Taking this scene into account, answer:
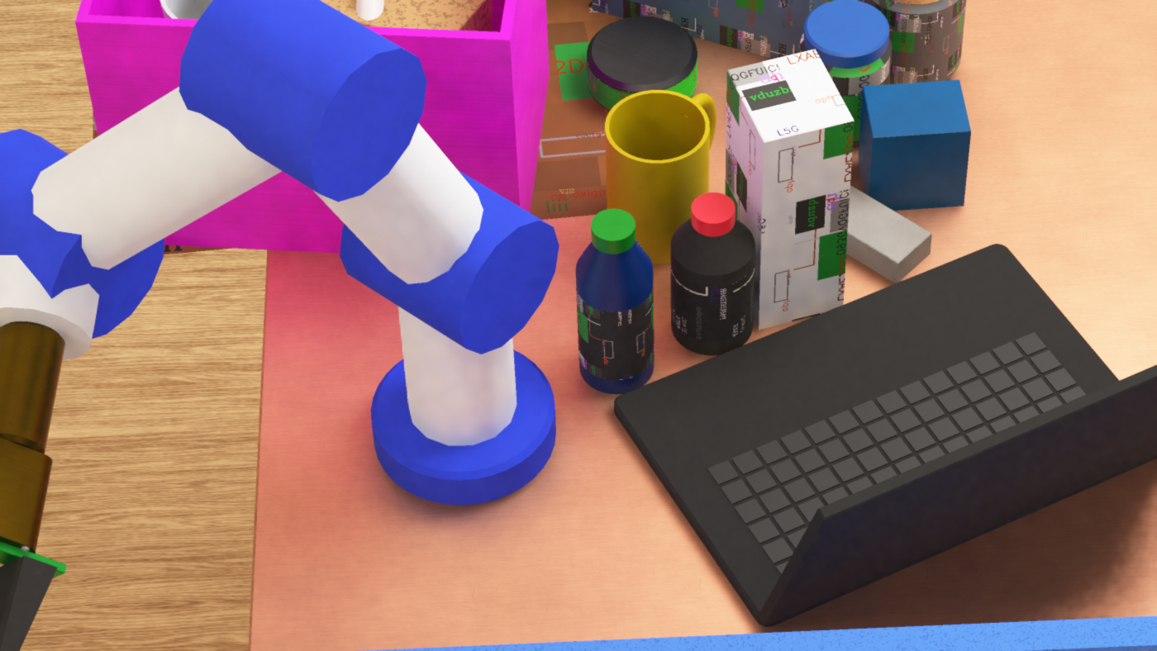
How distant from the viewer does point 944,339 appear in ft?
6.990

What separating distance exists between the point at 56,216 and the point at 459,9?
0.430 metres

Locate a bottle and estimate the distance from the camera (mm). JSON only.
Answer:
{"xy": [712, 277], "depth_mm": 2081}

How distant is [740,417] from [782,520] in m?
0.095

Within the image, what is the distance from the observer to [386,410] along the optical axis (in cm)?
207.0

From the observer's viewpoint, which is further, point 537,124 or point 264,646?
point 537,124

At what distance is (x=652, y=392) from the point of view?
210.4 cm

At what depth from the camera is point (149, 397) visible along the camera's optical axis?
3040 mm

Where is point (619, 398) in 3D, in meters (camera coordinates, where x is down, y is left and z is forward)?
(0.051, -0.029, 2.101)

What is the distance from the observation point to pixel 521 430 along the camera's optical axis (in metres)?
2.055

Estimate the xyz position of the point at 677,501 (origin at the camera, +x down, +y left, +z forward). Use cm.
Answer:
(11.9, -6.7, 204.5)

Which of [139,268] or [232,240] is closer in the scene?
[139,268]

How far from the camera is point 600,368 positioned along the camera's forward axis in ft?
6.899

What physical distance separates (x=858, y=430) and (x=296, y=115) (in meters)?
0.561

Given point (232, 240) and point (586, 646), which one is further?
point (232, 240)

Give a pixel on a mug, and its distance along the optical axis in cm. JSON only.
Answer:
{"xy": [659, 162], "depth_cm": 212.5}

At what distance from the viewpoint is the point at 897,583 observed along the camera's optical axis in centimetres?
200.3

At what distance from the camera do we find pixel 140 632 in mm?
2845

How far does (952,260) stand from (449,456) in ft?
1.340
